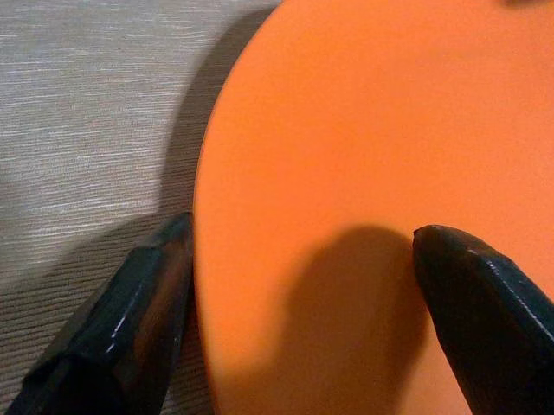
Operator: Between point (214, 363) and point (305, 132), which is nearer the lens?
Robot: Point (214, 363).
Operator: how far point (325, 396) from point (218, 217)
[meters]
Robot: 0.05 m.
Operator: What's the depth of point (241, 244) in this frame in meters?
Robot: 0.09 m.
Operator: If you measured from the camera, how much farther would point (444, 131) be than point (325, 396) in meters?
Robot: 0.04 m.
Operator: depth from camera for point (397, 327)
[meters]
Robot: 0.09 m.
